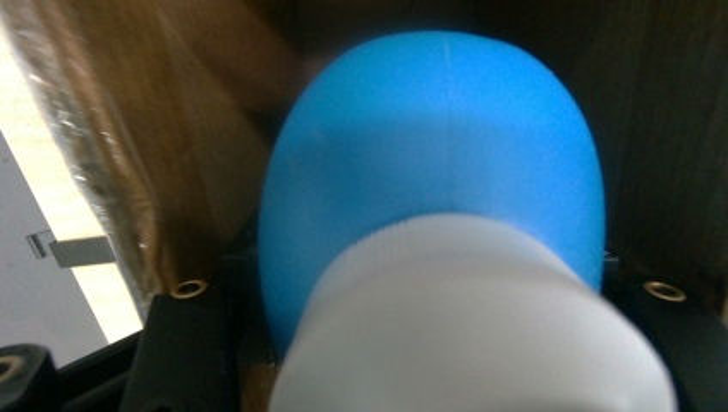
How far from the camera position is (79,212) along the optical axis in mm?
262

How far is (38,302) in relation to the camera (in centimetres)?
112.8

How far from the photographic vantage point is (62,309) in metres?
1.138

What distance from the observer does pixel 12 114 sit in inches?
9.32

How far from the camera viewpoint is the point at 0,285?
1.105m

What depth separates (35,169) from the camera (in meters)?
0.251

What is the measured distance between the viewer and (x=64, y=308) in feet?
3.730
